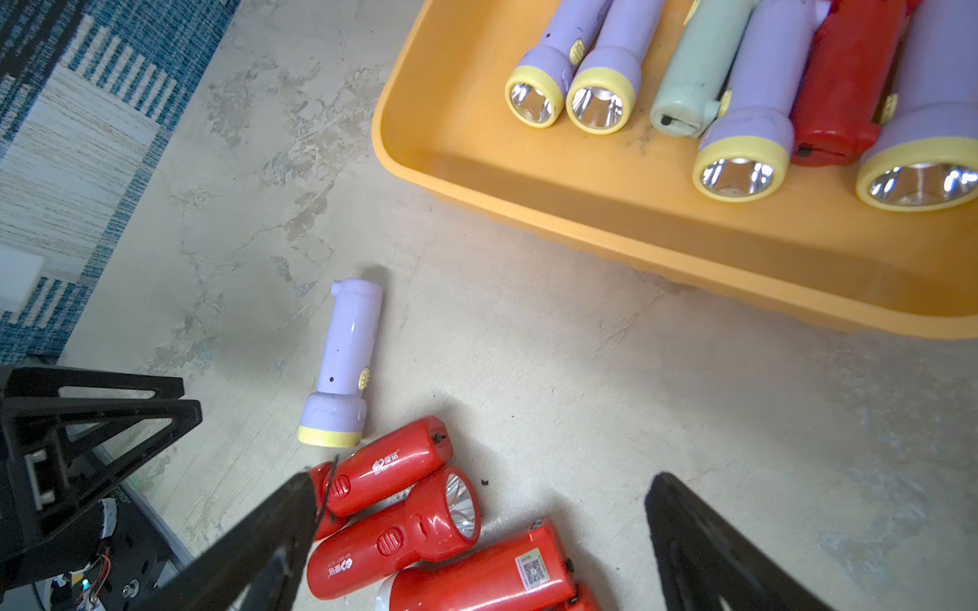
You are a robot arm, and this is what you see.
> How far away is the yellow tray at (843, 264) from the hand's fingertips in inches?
~9.6 in.
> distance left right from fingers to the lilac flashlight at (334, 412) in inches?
Left by 4.4 in.
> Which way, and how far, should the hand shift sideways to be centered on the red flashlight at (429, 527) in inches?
Left by 1.3 in.
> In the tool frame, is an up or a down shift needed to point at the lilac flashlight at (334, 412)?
Down.
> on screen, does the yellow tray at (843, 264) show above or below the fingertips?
Above.
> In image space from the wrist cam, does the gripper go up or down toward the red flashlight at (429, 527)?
Down.
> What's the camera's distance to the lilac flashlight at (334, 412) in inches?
~9.9 in.
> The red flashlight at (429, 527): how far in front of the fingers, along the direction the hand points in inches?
~2.6 in.
